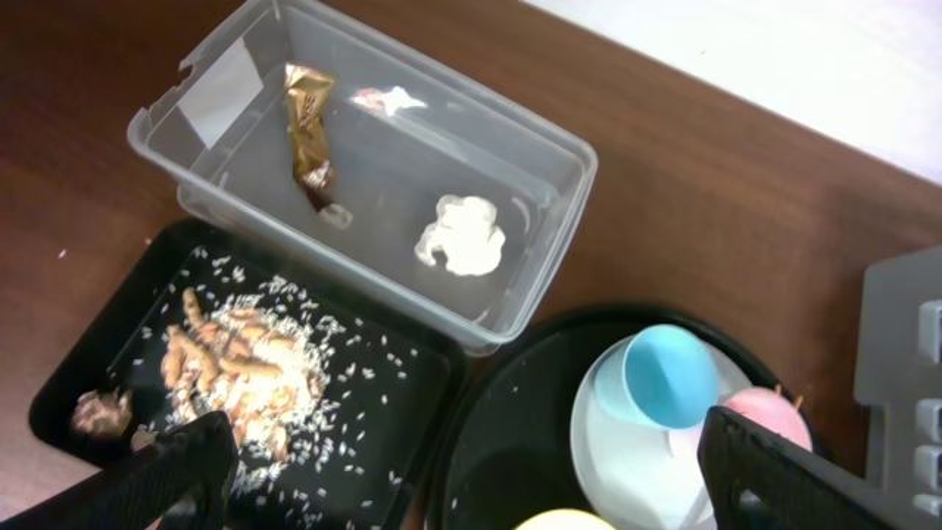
If you covered the left half of this photo with your hand, would most of the black tray seen at [112, 359] still be visible?
no
To place a caption next to the cup inside the gap between the cup and the gripper, should it sit to the left or right of the cup?
left
For someone standing in front of the camera and facing it, is the black tray seen at [112, 359] to their left or right?
right
